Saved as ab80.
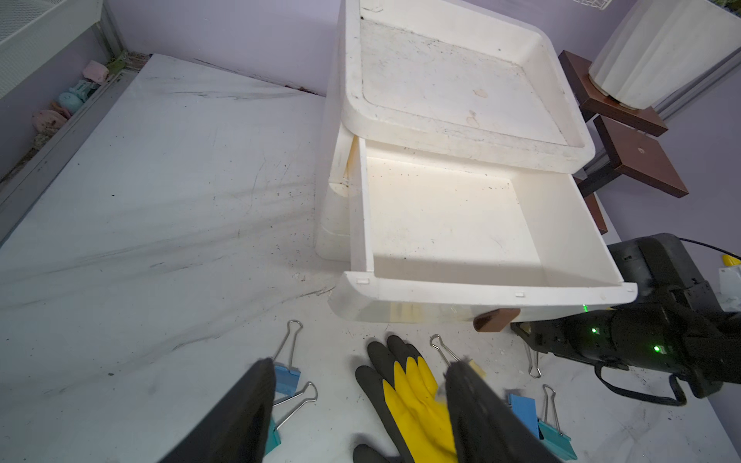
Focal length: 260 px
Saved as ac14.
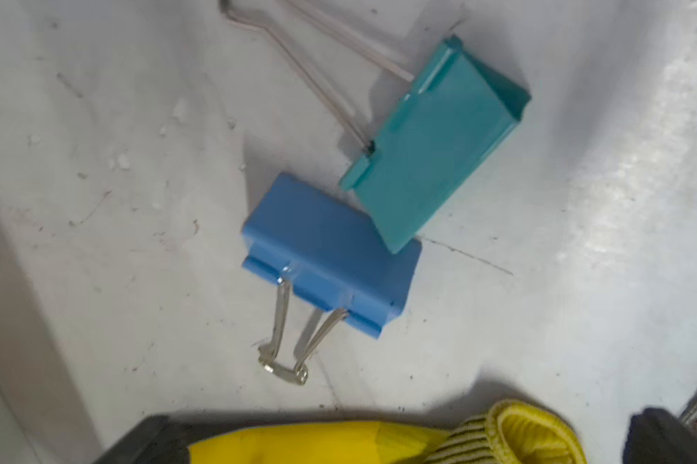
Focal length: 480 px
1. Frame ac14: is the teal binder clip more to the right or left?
Right
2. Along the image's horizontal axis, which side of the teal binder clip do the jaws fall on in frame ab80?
Left
